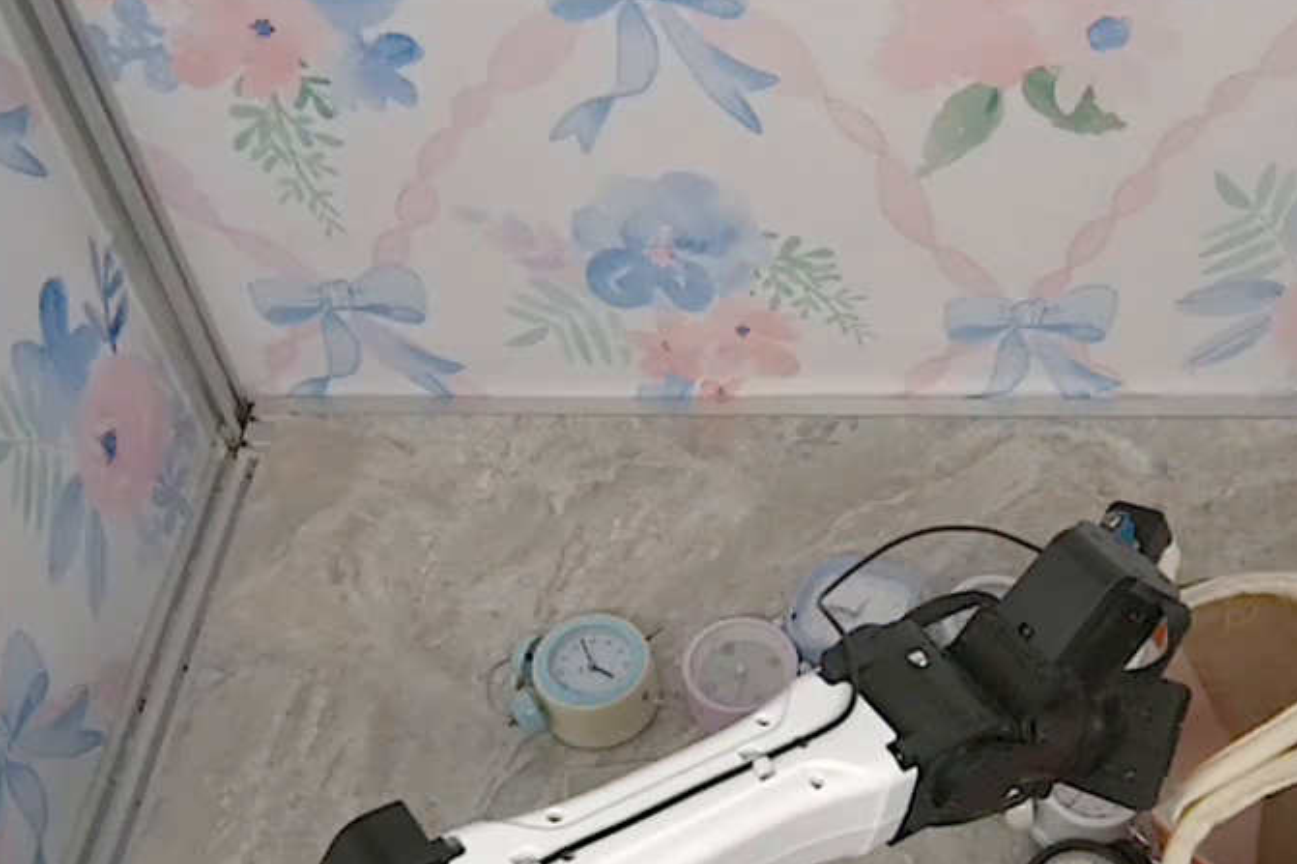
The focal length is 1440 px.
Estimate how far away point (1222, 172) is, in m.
1.106
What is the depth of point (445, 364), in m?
1.240
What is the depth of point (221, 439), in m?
1.260
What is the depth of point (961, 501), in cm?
117.6
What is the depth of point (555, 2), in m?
0.992
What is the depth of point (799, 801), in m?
0.538
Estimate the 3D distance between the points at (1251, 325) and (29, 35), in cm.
93.5
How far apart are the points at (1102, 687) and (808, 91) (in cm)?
57.7
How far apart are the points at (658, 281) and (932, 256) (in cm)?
22.4
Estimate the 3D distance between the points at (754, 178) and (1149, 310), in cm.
34.9
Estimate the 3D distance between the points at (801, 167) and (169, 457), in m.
0.583
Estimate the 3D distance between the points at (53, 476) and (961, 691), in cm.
75.0
